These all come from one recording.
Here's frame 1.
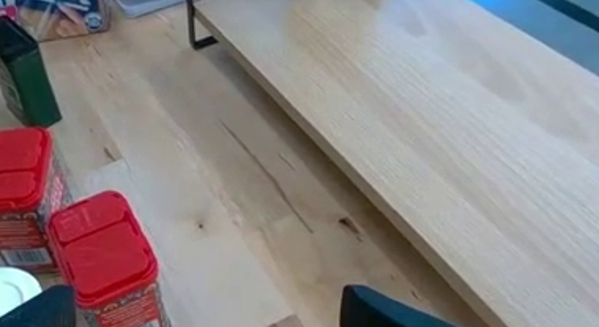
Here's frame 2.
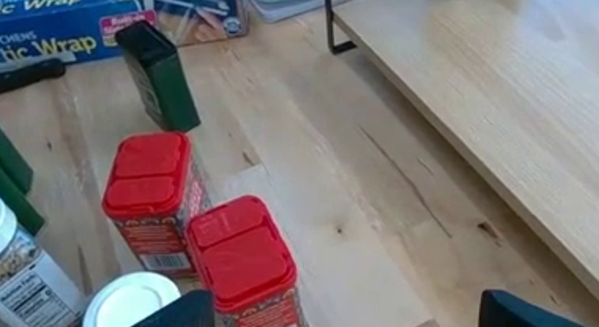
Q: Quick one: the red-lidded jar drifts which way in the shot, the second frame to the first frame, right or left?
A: left
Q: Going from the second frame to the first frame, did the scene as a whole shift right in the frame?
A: no
